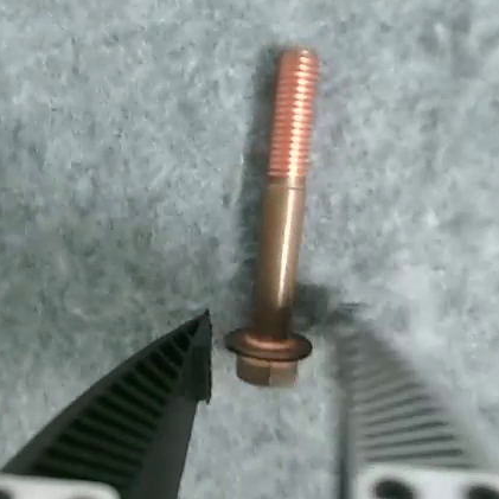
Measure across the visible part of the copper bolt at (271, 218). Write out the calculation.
True span ≈ 7.0 cm
Edges: (267, 385), (275, 76)
Span in pixels = √((275 − 267)² + (385 − 76)²) = 309 px
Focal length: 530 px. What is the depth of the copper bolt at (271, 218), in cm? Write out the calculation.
Distance from the camera = focal length × true span ÷ span in pixels = 530 × 7.0 ÷ 309 = 12.0 cm
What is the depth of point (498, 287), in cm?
12.3
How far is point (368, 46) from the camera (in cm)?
11.6
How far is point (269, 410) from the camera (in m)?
0.137
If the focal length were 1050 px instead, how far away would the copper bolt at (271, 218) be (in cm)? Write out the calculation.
Distance from the camera = focal length × true span ÷ span in pixels = 1050 × 7.0 ÷ 309 = 23.8 cm
